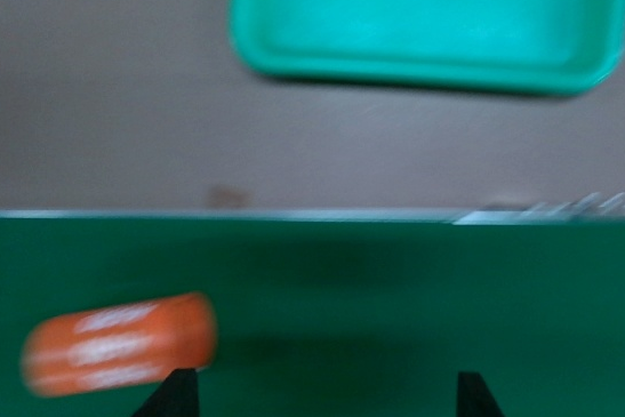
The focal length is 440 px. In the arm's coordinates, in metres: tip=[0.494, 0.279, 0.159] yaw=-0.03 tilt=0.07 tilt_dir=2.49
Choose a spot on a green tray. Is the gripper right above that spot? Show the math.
Green tray: pixel (353, 317)
Spot straight below the gripper: (348, 313)
Error right in the image ≈ 0.002 m
Error up in the image ≈ -0.002 m
Image right, in the arm's axes = (cos(yaw), sin(yaw)) = (cos(-0.03), sin(-0.03)) = (1.000, -0.030)
Image up, in the arm's axes = (-sin(yaw), cos(yaw)) = (0.030, 1.000)
Move = error right * image right + error up * image up = 0.002 * (1.000, -0.030) + (-0.002) * (0.030, 1.000) = (0.002, -0.002) m
Goal = tip + move = (0.494, 0.279) + (0.002, -0.002) = (0.496, 0.277) m
Distance to move = sqrt(0.002^2 + (-0.002)^2) = 0.003 m
Lined up (within 0.02 m)? 0.003 < 0.02, so yes
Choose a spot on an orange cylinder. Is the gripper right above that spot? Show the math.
Orange cylinder: pixel (102, 349)
Spot straight below the gripper: (348, 313)
Error right in the image ≈ -0.121 m
Error up in the image ≈ -0.006 m
Image right, in the arm's axes = (cos(yaw), sin(yaw)) = (cos(-0.03), sin(-0.03)) = (1.000, -0.030)
Image up, in the arm's axes = (-sin(yaw), cos(yaw)) = (0.030, 1.000)
Move = error right * image right + error up * image up = -0.121 * (1.000, -0.030) + (-0.006) * (0.030, 1.000) = (-0.121, -0.002) m
Goal = tip + move = (0.494, 0.279) + (-0.121, -0.002) = (0.373, 0.277) m
Distance to move = sqrt((-0.121)^2 + (-0.002)^2) = 0.121 m
Lined up (within 0.02 m)? 0.121 >= 0.02, so no
